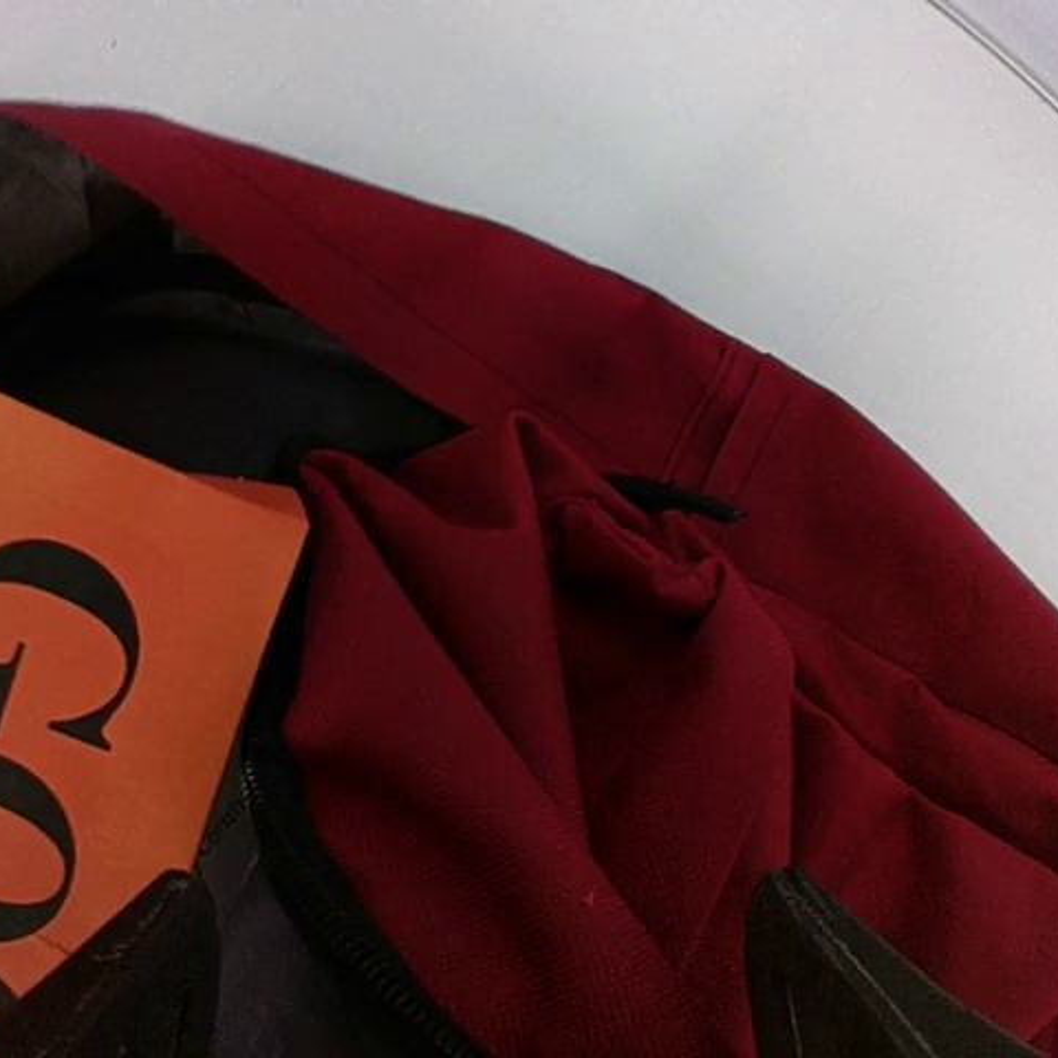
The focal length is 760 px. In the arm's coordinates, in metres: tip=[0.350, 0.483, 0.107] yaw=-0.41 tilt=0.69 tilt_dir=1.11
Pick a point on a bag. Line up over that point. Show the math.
Bag: at (483, 660)
Spot straight below the gripper: (481, 805)
Offset right in the picture ≈ -0.001 m
Offset up in the picture ≈ 0.038 m
Picture right, in the arm's axes = (cos(yaw), sin(yaw)) = (cos(-0.41), sin(-0.41)) = (0.917, -0.399)
Picture up, in the arm's axes = (-sin(yaw), cos(yaw)) = (0.399, 0.917)
Move = offset right × picture right + offset up × picture up = -0.001 × (0.917, -0.399) + 0.038 × (0.399, 0.917) = (0.014, 0.035) m
Target = tip + move = (0.350, 0.483) + (0.014, 0.035) = (0.364, 0.518) m
Distance to move = √(0.014² + 0.035²) = 0.038 m
Already lined up (within 0.02 m)? 0.038 ≥ 0.02, so no
